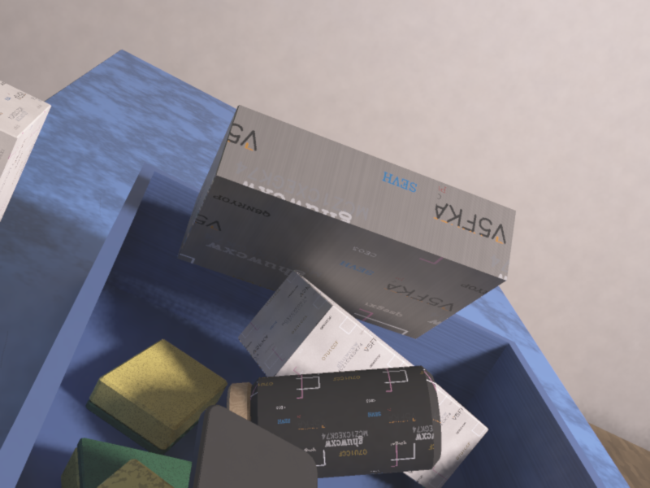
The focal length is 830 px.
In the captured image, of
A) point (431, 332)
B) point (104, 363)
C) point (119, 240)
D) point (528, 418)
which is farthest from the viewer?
point (431, 332)

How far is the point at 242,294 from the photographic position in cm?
78.2

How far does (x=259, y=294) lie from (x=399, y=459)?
11.52 inches

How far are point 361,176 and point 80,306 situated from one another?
22.7 cm

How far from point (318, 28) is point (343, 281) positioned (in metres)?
2.118

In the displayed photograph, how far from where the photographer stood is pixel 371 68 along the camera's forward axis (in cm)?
271.7

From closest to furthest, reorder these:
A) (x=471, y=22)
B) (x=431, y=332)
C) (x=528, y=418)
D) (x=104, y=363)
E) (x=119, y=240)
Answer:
(x=119, y=240) < (x=104, y=363) < (x=528, y=418) < (x=431, y=332) < (x=471, y=22)

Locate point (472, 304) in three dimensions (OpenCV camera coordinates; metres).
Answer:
(0.241, 0.099, 1.362)

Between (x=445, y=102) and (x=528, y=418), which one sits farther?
(x=445, y=102)

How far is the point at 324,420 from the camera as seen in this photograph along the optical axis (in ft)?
1.707

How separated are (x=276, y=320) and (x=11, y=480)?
33.7 centimetres

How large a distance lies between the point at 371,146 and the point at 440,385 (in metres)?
2.030

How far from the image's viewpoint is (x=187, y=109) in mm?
1563

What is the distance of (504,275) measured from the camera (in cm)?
60.5

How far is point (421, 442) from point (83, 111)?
87.1 cm

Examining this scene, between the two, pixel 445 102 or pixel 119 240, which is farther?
pixel 445 102

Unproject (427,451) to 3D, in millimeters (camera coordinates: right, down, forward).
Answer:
(64, 130, 524)

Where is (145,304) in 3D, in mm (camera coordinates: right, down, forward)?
(-166, 56, 769)

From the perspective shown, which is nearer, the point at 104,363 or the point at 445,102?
the point at 104,363

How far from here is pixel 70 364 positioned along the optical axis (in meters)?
0.622

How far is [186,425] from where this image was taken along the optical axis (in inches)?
23.53

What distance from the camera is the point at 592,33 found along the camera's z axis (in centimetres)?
272.9

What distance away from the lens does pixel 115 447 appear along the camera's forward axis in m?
0.510
